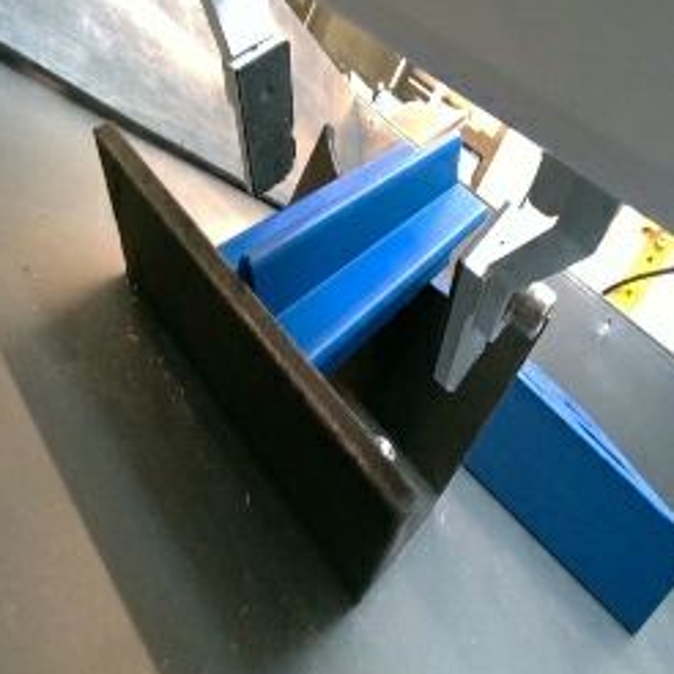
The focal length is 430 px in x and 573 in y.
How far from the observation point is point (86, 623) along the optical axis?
69 mm

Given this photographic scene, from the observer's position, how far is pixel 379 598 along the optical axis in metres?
0.120

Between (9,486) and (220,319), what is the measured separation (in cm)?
4.9

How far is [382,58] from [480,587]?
3.731m

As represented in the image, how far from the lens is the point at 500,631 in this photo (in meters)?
0.148

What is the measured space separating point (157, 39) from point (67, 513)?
318 mm

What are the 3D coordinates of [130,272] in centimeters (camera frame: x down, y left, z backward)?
(-1.7, 7.3, -15.0)

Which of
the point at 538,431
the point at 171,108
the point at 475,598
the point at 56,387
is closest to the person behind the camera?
the point at 56,387

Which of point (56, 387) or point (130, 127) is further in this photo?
point (130, 127)

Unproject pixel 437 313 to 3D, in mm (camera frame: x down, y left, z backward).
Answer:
(-7, -41, -176)

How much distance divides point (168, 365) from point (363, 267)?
0.067 meters

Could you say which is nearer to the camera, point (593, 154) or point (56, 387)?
point (593, 154)

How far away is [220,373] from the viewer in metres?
0.122

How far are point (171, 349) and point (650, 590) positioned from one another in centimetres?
25.5

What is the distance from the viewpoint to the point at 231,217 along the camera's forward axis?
30.6cm

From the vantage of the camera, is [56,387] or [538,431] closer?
[56,387]

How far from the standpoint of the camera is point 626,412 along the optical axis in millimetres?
507

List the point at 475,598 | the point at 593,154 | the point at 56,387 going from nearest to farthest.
the point at 593,154, the point at 56,387, the point at 475,598

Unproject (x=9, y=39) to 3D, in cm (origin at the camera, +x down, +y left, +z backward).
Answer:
(-12.0, 17.6, -22.6)

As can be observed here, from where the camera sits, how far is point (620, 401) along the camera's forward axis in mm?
511

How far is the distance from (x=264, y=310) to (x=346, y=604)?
6.1cm

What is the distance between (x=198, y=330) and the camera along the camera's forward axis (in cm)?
12.2

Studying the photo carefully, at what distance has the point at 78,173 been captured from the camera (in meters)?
0.190
